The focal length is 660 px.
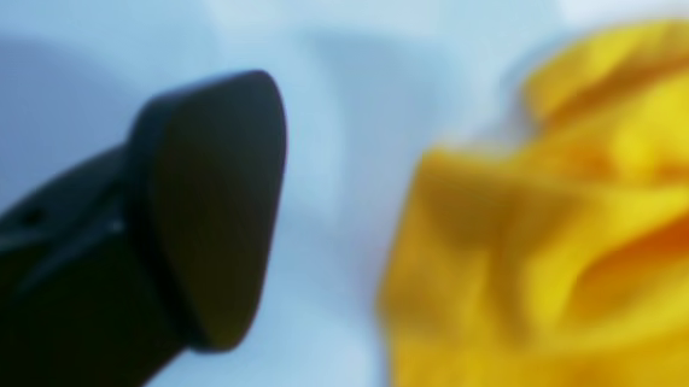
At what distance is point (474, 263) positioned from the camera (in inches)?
6.67

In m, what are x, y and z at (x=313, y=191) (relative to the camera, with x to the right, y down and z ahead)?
(-0.007, -0.001, 0.184)

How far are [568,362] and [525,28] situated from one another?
88mm

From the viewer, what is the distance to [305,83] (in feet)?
0.597

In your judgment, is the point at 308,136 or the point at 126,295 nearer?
the point at 126,295

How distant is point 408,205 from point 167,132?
0.327ft

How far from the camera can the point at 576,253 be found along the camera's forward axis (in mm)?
159

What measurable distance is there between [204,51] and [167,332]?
0.117 m

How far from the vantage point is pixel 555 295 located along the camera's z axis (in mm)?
163

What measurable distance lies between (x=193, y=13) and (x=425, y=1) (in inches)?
2.50

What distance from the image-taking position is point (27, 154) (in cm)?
20.8

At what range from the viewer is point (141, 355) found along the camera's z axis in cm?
8.6

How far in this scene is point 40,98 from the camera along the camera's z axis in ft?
0.672

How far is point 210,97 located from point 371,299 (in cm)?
10.2

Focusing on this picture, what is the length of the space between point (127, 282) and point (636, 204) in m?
0.119

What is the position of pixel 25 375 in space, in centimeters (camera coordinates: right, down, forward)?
(-2.9, 1.7, 7.3)

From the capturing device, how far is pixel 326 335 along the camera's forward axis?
187 millimetres

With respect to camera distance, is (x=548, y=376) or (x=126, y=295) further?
(x=548, y=376)

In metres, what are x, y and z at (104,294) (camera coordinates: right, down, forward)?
(-0.025, 0.011, 0.080)

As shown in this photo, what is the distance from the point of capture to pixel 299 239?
18.7 cm
